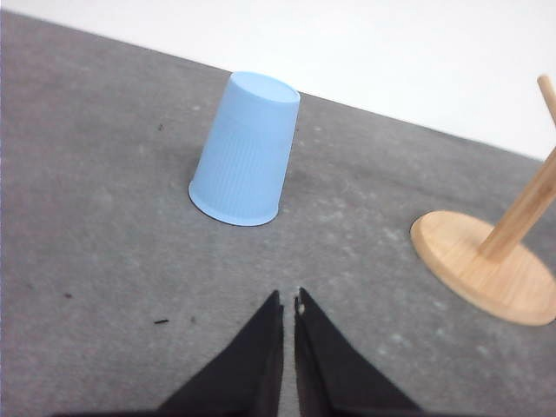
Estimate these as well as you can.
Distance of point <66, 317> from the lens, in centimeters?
22.1 centimeters
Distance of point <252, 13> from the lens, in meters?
0.639 meters
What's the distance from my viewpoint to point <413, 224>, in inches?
16.8 inches
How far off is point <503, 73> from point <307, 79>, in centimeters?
36.0 centimeters
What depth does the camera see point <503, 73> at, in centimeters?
72.6 centimeters
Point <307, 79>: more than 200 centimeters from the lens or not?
no
